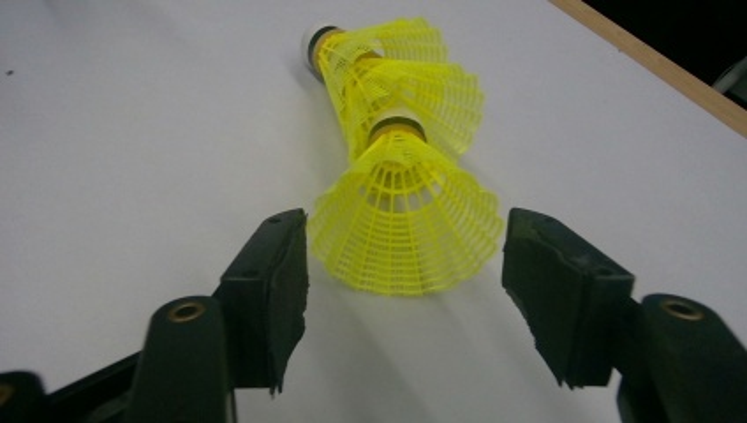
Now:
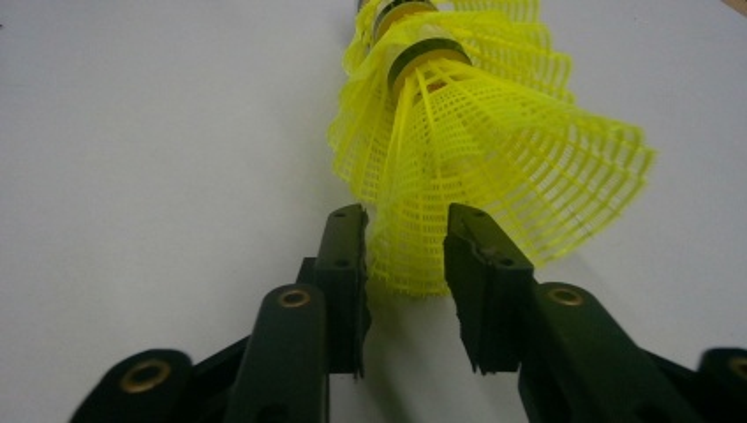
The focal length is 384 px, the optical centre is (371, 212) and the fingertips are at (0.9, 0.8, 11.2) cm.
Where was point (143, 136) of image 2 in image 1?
[137, 143]
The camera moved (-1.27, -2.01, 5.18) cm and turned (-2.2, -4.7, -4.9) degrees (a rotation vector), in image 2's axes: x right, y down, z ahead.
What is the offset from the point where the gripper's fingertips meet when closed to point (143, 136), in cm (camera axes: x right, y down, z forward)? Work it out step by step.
In image 1: (137, 143)
Lens distortion: small
With the camera's turn undone = (137, 143) rotated by (2.2, 4.7, 4.9) degrees = (183, 113)
Disparity in x = 183 - 143 = 40 px
Pixels from centre = 183 - 371 = -188 px
Depth = (focal length * move right - pixels from centre * move ahead) / disparity = (384 * (-1.27) - (-188) * 5.18) / 40 = (-487.68 - (-973.84)) / 40 = 486.16 / 40 = 12.2 cm
Right of the camera = (x - centre x) * depth / focal length = (143 - 371) * 12.2 / 384 = -7.2 cm
Down from the camera = (y - centre y) * depth / focal length = (136 - 212) * 12.2 / 384 = -2.4 cm
Offset = (right, down, depth) - fingertips = (-7.2, -2.4, 12.2) - (0.9, 0.8, 11.2) = (-8.1, -3.2, 1.0) cm
Between the fingers? no
